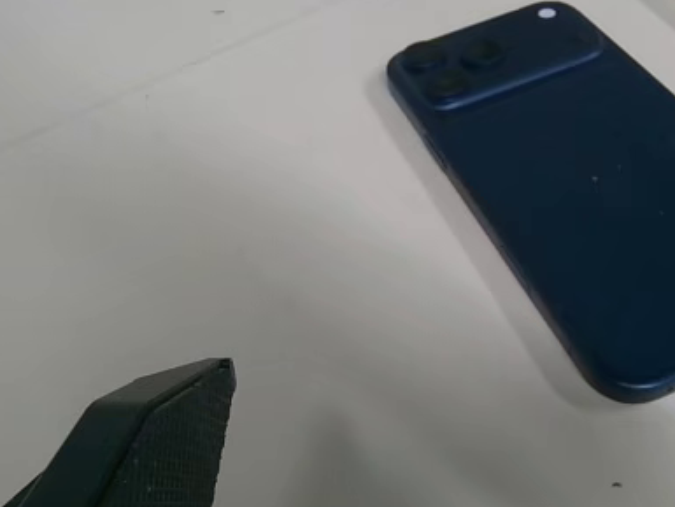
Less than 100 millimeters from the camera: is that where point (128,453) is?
yes
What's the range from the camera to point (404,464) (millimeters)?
155
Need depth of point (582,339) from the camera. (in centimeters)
15.7
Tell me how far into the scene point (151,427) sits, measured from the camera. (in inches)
2.9
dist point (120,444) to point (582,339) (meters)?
0.119
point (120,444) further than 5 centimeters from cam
yes
